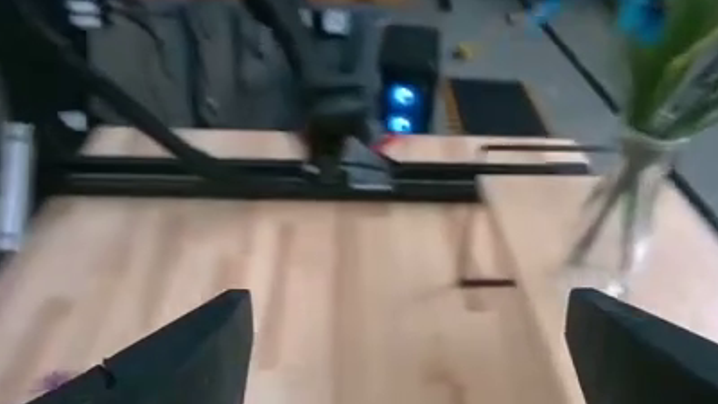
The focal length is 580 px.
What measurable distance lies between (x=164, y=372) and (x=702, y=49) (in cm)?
34.7

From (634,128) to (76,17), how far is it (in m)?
1.77

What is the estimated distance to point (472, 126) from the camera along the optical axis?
9.216 ft

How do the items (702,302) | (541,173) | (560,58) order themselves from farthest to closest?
1. (560,58)
2. (541,173)
3. (702,302)

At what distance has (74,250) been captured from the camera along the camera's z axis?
680 millimetres

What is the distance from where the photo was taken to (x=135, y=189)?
77.4cm

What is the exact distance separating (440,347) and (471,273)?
120 mm

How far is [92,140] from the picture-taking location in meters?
0.86

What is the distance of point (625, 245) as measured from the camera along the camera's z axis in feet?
1.40

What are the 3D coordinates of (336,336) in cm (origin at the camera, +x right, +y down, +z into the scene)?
(-2.2, 13.7, 59.1)

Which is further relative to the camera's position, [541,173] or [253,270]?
[541,173]

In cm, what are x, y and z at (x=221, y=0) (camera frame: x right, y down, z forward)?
(-37.8, -55.5, 163.1)

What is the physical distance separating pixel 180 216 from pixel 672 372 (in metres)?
0.72

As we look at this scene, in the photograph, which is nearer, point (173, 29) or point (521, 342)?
point (521, 342)

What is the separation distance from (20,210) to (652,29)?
0.68 m

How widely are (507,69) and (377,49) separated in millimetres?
1495

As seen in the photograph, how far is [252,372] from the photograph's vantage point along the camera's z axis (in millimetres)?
552

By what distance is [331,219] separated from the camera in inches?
29.46

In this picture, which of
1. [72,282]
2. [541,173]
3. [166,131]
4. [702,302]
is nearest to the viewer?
[702,302]

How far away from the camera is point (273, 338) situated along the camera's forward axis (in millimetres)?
586

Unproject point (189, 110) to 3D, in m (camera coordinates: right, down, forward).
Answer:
(-0.532, -0.287, 1.852)

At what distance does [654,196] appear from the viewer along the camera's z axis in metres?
0.39

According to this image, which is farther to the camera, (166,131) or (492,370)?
(166,131)
